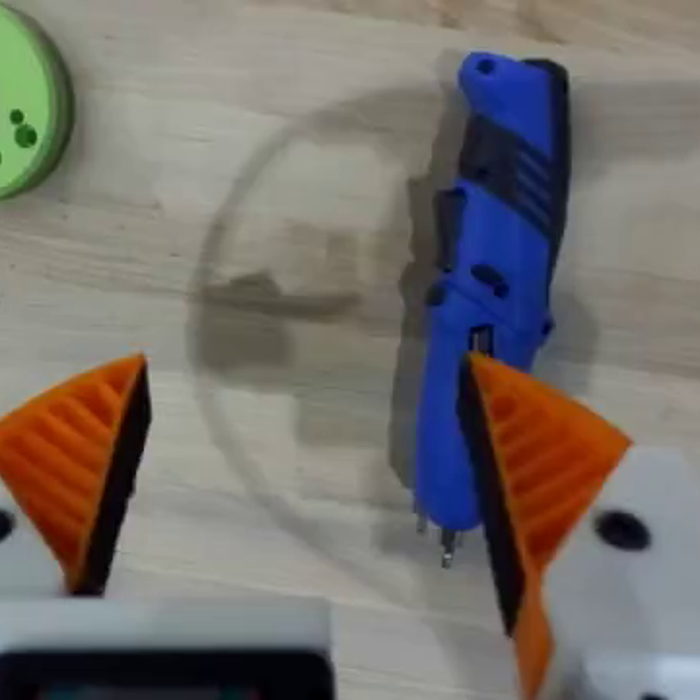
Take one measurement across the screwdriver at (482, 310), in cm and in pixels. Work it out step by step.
True size ≈ 5.3 cm
Edge pixels: (426, 304), (551, 318)
Size in pixels = sqrt((551 - 426)^2 + (318 - 304)^2) = 126 px
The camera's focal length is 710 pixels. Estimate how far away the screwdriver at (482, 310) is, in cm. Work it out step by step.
Distance = focal length * true size / size in pixels = 710 * 5.3 / 126 = 29.9 cm
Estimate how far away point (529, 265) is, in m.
0.29
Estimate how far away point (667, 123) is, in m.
0.31
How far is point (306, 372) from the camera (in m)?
0.35
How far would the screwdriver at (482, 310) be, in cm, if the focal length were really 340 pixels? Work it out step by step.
Distance = focal length * true size / size in pixels = 340 * 5.3 / 126 = 14.3 cm
